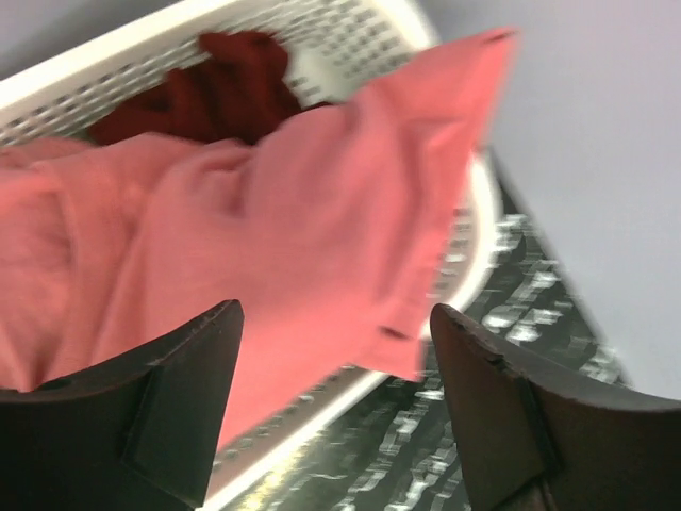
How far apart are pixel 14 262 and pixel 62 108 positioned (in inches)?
3.33

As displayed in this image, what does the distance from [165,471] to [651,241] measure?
380 millimetres

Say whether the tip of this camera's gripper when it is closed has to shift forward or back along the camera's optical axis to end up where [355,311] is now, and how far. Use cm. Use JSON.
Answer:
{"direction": "forward", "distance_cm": 6.0}

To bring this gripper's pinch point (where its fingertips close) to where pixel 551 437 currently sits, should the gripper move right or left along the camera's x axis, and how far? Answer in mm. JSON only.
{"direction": "right", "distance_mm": 37}

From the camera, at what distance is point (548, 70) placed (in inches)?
11.27

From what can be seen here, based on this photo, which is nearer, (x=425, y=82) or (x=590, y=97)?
(x=425, y=82)

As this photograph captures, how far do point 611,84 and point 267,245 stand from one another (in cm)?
24.0

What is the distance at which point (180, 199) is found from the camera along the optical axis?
0.634ft

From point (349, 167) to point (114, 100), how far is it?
0.139 m

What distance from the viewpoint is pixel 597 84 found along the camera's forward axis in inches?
10.50

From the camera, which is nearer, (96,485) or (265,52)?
(96,485)

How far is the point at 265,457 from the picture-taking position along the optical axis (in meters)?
0.252

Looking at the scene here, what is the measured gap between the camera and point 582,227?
1.243 feet

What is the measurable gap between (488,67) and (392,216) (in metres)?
0.111

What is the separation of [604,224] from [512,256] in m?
0.092

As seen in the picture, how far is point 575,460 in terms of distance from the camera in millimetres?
62

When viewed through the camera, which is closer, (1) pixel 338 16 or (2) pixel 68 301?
(2) pixel 68 301

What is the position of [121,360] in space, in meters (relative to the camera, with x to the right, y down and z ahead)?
(-0.048, 0.022, 0.089)

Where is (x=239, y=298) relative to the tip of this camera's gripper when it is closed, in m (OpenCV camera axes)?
(-0.045, -0.001, 0.041)

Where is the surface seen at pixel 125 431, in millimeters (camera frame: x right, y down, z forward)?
(-38, 30, 71)

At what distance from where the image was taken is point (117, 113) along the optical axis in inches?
9.07

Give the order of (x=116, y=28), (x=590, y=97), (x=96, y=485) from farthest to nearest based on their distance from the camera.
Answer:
(x=590, y=97) > (x=116, y=28) > (x=96, y=485)

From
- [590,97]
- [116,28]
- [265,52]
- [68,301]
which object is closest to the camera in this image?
[68,301]

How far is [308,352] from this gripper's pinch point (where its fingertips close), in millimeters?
66

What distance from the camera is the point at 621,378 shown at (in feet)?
1.716

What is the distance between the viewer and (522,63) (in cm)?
29.7

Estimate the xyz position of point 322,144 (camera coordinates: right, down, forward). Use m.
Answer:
(-0.010, -0.060, 0.215)
